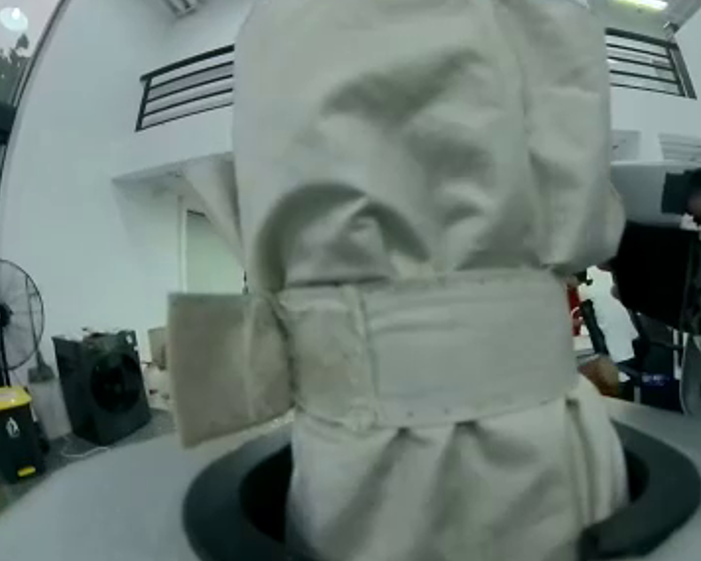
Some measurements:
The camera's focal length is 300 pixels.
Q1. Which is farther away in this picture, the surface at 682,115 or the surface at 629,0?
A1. surface at 629,0

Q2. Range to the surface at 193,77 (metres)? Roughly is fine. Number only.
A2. 2.7

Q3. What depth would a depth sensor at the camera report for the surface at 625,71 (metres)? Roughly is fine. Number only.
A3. 1.6

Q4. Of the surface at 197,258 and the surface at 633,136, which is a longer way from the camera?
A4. surface at 197,258

